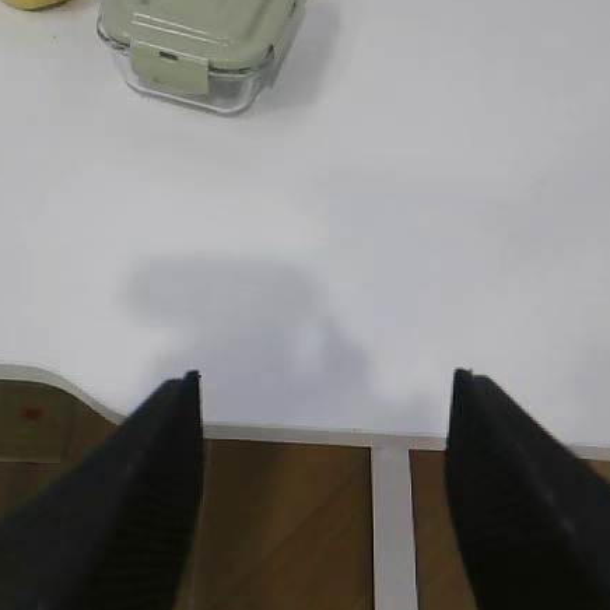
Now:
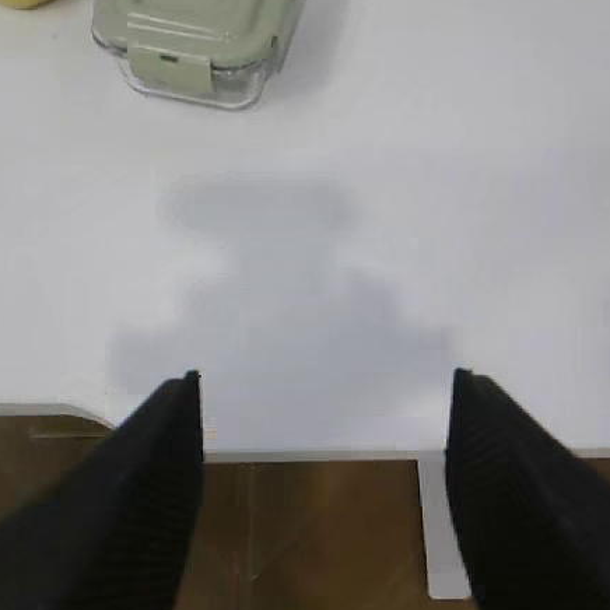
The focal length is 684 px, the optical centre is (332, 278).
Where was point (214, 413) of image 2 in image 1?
hidden
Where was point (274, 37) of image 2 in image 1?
[271, 46]
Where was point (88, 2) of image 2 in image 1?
[94, 7]
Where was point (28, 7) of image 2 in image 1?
[34, 9]
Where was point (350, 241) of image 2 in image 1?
[332, 242]
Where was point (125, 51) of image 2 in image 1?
[127, 46]
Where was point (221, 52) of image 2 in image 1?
[219, 55]
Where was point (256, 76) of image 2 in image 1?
[251, 82]
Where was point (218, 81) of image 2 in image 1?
[215, 83]
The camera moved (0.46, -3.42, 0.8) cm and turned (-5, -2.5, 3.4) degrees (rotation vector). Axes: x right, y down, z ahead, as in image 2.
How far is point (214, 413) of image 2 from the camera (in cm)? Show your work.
In image 1: hidden, so can't triangulate
Depth by eye ≈ 32.4 cm
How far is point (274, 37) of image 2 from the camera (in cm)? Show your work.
In image 1: (271, 46)
Lens distortion: small
Without the rotation = (271, 46) rotated by (5, 2.5, -3.4) degrees = (284, -18)
Parallax in y = -18 − 37 = -55 px
Pixels from centre = -18 − 278 = -296 px
Depth = (focal length × move down − pixels from centre × move ahead) / parallax = (684 × (-3.42) − (-296) × 0.8) / (-55) = (-2339.28 − (-236.8)) / (-55) = -2102.48 / (-55) = 38.2 cm
